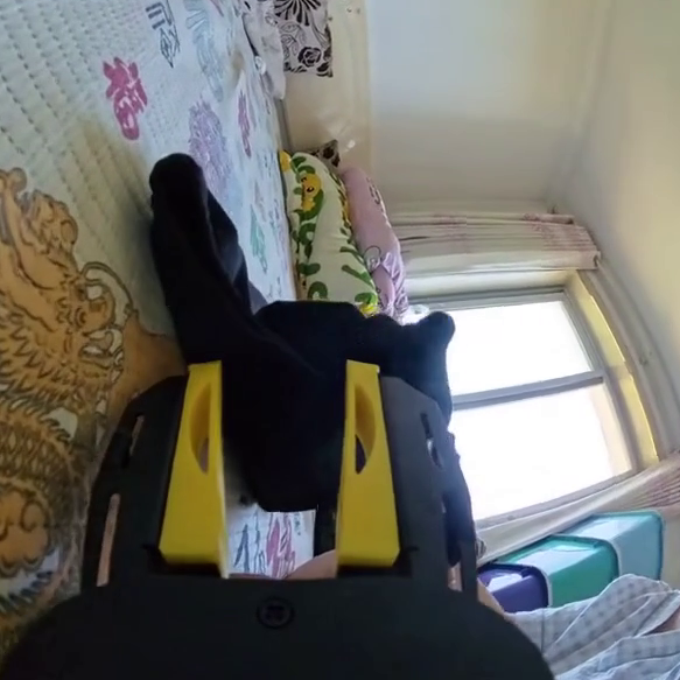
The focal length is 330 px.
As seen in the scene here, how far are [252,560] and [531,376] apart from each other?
2028 millimetres

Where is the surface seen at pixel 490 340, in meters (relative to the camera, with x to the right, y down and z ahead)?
(0.944, -0.007, 1.960)

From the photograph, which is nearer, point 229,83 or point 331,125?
point 229,83

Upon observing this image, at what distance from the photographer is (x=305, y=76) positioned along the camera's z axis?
4.295 ft

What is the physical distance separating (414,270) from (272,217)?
4.611ft

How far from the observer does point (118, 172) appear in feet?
0.356

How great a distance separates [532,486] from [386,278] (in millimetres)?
1316

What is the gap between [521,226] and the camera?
2063 millimetres

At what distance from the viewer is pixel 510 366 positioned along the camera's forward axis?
1863mm

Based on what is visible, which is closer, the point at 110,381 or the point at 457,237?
the point at 110,381

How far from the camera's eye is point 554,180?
2152mm

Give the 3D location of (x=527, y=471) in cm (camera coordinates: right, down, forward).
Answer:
(102.6, 67.6, 153.2)

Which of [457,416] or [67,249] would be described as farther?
[457,416]

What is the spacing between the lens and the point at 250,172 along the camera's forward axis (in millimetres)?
450

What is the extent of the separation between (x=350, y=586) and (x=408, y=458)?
4.0 cm

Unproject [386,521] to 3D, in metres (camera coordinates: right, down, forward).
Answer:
(0.012, 0.041, 0.067)

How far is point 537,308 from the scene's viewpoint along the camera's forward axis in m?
2.105

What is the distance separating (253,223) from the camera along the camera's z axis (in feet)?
1.395

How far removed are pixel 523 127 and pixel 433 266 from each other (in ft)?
4.043

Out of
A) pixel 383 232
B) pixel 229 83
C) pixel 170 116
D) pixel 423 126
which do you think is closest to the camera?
pixel 170 116

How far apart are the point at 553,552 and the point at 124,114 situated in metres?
1.397

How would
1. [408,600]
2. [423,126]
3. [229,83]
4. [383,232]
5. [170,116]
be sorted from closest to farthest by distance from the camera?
1. [408,600]
2. [170,116]
3. [229,83]
4. [383,232]
5. [423,126]

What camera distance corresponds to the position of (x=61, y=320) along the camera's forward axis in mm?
75
